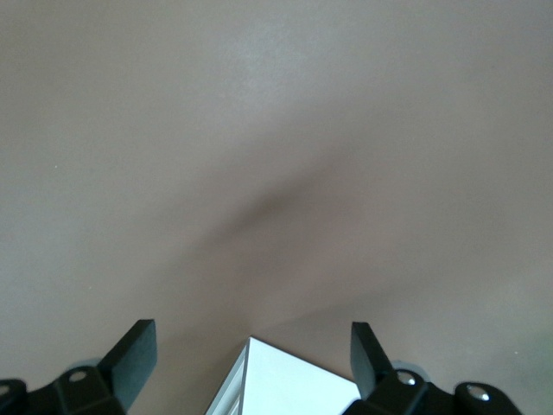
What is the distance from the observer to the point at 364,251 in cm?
43.9

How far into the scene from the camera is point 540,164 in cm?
40.8

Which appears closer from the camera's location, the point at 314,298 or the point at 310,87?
the point at 310,87

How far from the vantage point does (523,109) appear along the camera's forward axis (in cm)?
38.8

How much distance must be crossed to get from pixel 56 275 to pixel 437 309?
0.523 meters

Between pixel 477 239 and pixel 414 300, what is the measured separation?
0.116 meters

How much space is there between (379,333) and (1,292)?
1.722 ft

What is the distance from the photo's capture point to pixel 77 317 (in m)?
0.462

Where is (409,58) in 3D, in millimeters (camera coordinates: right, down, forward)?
(145, -168, 370)

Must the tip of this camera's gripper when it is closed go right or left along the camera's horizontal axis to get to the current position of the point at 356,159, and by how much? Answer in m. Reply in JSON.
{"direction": "right", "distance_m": 0.104}

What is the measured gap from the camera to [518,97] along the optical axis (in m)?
0.384

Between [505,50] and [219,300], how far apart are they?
1.507 ft

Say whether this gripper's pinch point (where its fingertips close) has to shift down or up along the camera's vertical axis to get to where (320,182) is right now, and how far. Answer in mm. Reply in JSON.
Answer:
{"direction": "up", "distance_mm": 92}

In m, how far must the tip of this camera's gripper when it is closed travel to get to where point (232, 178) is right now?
0.266

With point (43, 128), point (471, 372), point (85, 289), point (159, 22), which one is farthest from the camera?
point (471, 372)

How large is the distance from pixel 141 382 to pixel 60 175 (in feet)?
1.173

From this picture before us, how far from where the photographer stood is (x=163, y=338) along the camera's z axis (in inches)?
18.63

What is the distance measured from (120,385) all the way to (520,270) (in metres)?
0.511

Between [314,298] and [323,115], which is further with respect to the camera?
[314,298]

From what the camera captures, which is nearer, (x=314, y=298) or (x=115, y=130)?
(x=115, y=130)

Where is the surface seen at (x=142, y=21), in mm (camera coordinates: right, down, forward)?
(-146, -201, 355)

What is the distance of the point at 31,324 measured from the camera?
46.4cm

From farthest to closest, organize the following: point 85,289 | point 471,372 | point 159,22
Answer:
point 471,372 → point 85,289 → point 159,22

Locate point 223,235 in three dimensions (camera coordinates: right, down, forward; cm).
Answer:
(-7.1, 3.4, 42.9)

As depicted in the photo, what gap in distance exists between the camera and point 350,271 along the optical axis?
447 mm

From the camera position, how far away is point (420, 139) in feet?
1.302

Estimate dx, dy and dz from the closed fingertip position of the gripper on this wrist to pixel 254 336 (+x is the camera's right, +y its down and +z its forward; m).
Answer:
(-0.024, 0.122, 0.311)
